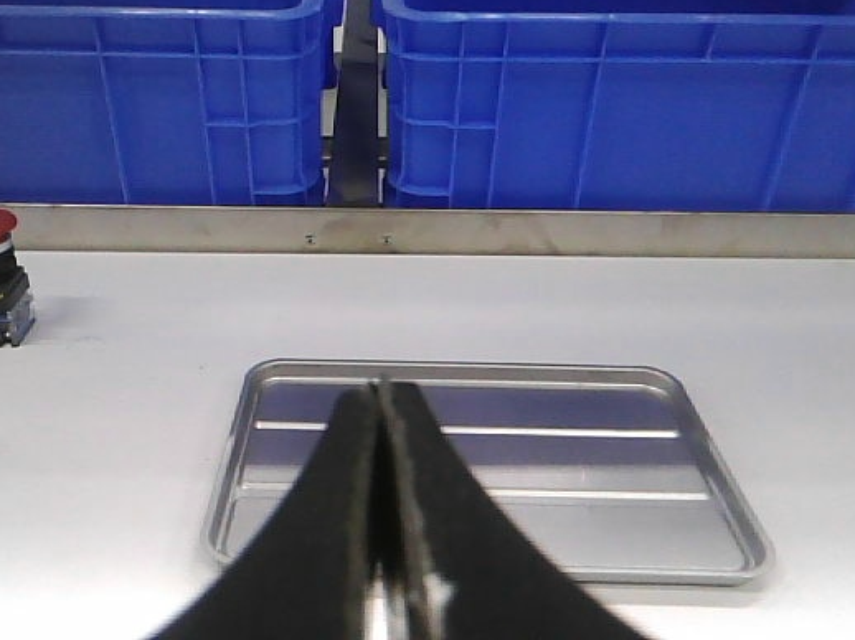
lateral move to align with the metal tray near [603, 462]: 11.1 cm right.
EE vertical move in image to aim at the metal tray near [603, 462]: Down.
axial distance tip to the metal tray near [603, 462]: 23.4 cm.
